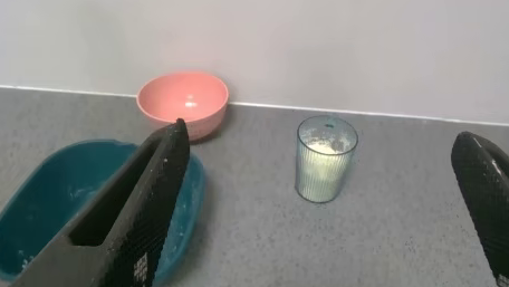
Q: What's the minimum gripper opening that fits around the ribbed translucent blue-green plastic cup at (326, 133)? Roughly is fine. Write numbers in words.
A: Seven centimetres.
Q: Is the pink bowl at (184, 95) farther from the camera than the ribbed translucent blue-green plastic cup at (326, 133), or is it the other way around?
A: The pink bowl.
Q: Tell me the distance between the ribbed translucent blue-green plastic cup at (326, 133) and the pink bowl at (184, 95). Roughly is fine. Write numbers in words.
A: Twenty-nine centimetres.
Q: I'd like the real length of the ribbed translucent blue-green plastic cup at (326, 133), please. Roughly is fine. Write numbers in words.
A: Twelve centimetres.
